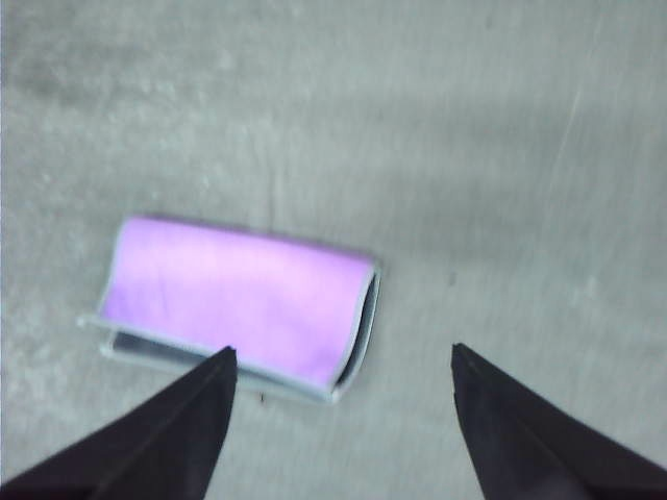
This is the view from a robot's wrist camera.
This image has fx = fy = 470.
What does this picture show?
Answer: It shows a close view from above of a flat, folded purple object resting on a grey surface, with two dark gripper fingers at the bottom of the frame.
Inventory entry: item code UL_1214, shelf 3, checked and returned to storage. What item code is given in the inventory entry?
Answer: UL_1214
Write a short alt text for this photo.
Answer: A folded purple item with pale edges lies on a grey surface near two dark gripper fingers.
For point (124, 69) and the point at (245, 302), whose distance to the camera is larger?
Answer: point (124, 69)
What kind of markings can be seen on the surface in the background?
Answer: It has a mottled look with pale specks and faint streaks.
